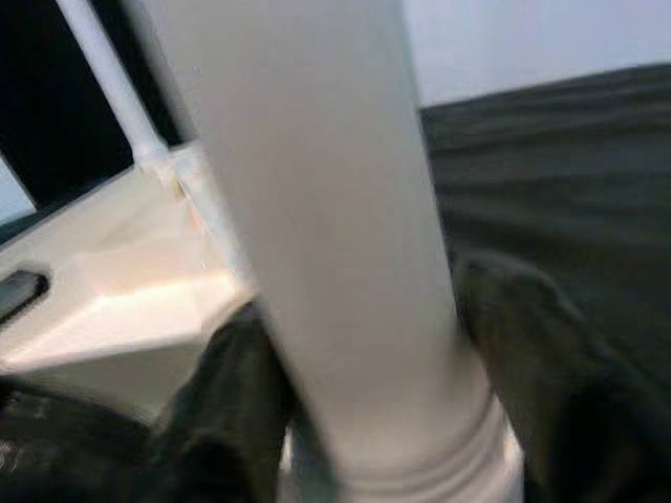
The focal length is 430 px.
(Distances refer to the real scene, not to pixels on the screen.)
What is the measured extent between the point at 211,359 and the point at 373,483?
0.131ft

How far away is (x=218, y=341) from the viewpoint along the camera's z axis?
0.240ft

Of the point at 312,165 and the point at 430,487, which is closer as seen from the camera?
the point at 312,165

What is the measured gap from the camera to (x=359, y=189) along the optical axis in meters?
0.059

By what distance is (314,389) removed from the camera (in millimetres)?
74

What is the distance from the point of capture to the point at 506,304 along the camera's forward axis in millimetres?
73

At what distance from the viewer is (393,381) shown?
71 millimetres

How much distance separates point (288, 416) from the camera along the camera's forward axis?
7.7cm

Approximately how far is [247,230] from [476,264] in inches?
1.75

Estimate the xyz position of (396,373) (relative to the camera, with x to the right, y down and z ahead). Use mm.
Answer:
(10, 21, 71)

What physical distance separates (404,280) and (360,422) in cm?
2.9

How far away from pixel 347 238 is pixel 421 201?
0.013 m

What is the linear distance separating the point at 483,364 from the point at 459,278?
0.017m

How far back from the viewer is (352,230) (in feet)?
0.200

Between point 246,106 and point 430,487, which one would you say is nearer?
point 246,106

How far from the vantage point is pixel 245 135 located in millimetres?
58

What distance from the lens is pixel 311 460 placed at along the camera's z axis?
8.3 cm

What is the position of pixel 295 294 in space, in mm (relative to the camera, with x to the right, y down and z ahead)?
(-6, 8, 65)

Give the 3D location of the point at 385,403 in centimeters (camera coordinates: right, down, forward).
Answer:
(0.9, 2.7, 7.3)
